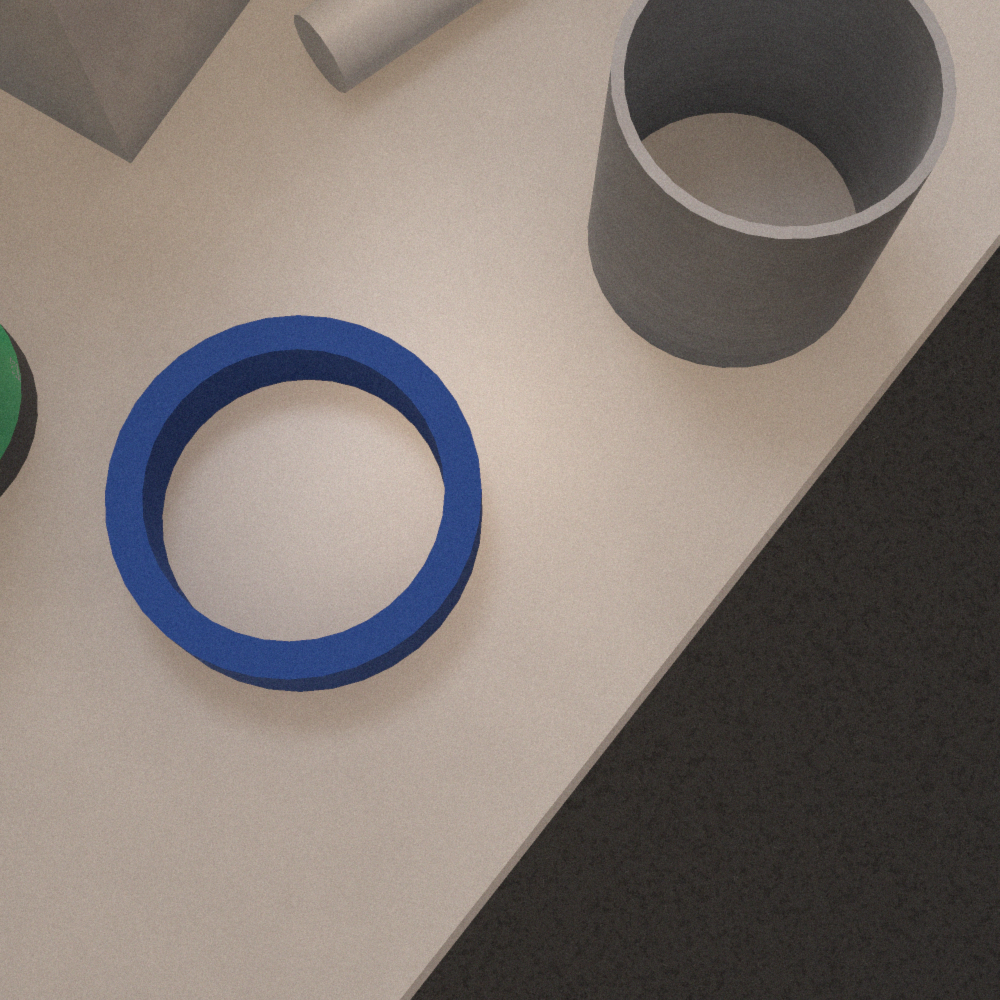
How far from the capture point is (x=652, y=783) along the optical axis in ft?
3.486

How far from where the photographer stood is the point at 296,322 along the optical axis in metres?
0.388

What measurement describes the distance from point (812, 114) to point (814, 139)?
0.42 inches

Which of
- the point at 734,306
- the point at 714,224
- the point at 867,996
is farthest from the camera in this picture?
the point at 867,996

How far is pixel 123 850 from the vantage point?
377 millimetres

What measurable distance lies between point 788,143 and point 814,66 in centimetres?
3.4

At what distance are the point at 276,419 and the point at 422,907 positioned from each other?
134 millimetres

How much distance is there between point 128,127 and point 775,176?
7.11 inches

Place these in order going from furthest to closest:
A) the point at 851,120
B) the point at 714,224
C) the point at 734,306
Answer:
the point at 851,120
the point at 734,306
the point at 714,224

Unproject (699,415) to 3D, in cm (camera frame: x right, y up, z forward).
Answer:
(5.4, 2.3, 40.7)

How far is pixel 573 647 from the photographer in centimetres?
39.1

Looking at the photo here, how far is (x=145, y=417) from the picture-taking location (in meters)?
0.381

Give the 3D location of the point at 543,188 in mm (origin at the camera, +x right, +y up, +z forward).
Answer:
(12, 88, 424)

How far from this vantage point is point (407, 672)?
389 mm

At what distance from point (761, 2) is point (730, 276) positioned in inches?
2.95

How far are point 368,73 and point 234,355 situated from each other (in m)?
0.095

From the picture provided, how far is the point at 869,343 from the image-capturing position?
412mm

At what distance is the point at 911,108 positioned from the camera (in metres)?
0.362

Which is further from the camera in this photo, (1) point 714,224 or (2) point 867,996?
(2) point 867,996

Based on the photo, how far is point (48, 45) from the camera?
375 millimetres

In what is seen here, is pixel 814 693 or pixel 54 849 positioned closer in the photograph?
pixel 54 849

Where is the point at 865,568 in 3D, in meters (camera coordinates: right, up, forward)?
(0.270, -0.051, 1.103)
